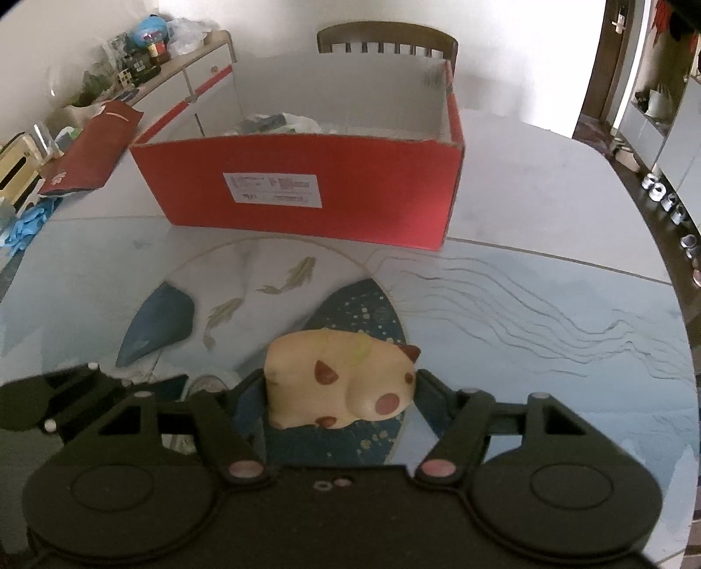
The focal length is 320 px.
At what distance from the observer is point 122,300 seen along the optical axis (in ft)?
0.78

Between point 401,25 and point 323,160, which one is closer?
point 323,160

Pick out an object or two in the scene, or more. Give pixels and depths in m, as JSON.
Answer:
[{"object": "red folder", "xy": [91, 148], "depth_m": 0.355}, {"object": "wooden chair", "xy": [388, 39], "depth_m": 0.707}, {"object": "cream squishy animal toy", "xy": [342, 383], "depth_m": 0.119}]

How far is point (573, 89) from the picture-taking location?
2.202 ft

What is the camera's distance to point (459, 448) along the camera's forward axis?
65 millimetres

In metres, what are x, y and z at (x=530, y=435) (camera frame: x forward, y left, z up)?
(0.067, -0.045, -0.031)

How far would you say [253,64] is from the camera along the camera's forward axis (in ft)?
0.92

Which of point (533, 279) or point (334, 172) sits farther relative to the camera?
point (533, 279)

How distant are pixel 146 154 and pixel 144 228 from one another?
10.7 cm

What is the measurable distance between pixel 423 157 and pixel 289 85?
9.89 inches

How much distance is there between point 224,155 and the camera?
0.621 feet

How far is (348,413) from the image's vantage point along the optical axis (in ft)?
0.40

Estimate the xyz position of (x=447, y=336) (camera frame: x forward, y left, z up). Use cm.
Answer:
(20.4, -6.6, -2.0)

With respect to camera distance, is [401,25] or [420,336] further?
[401,25]

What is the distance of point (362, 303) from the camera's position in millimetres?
218

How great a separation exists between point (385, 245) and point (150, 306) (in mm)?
192

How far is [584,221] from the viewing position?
25.4cm

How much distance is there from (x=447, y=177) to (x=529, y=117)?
1.01 metres
